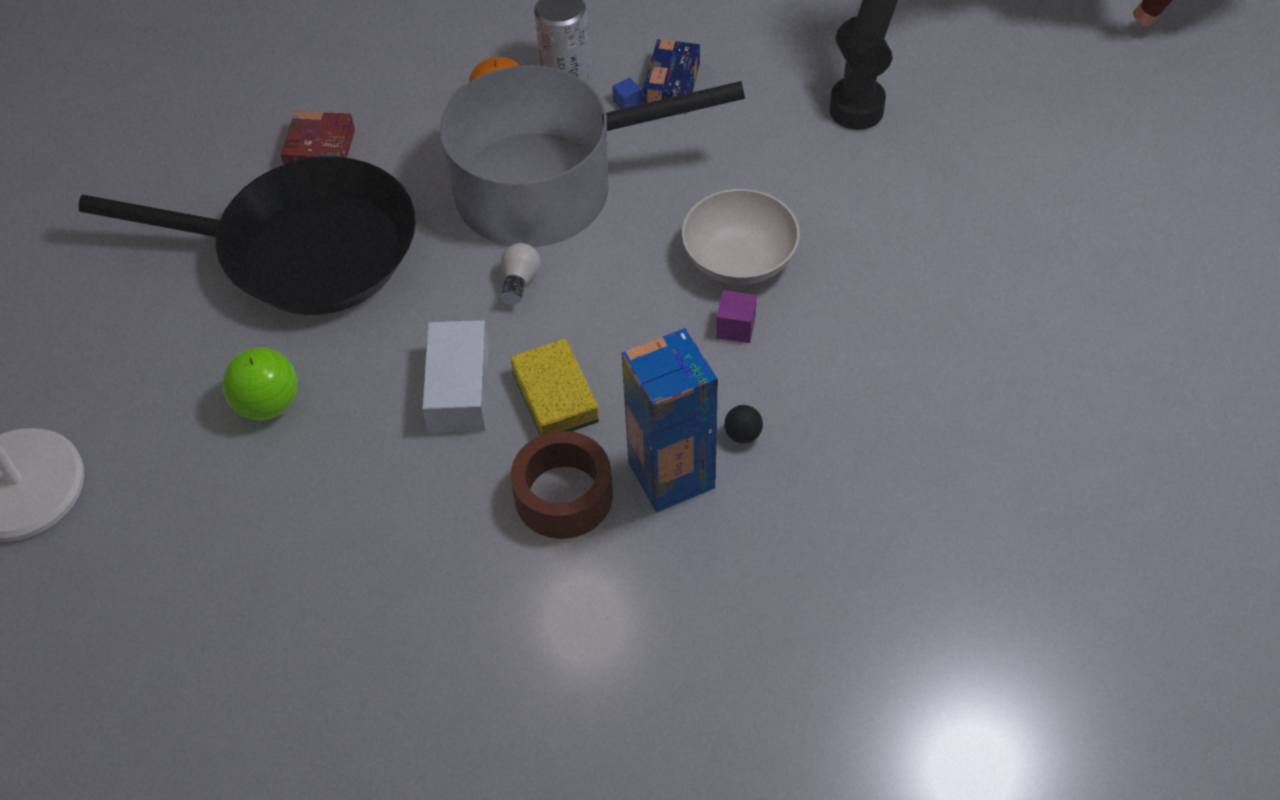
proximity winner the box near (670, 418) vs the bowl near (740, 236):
the box
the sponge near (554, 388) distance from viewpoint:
1.7 m
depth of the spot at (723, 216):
1.9 m
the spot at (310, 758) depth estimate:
1.5 m
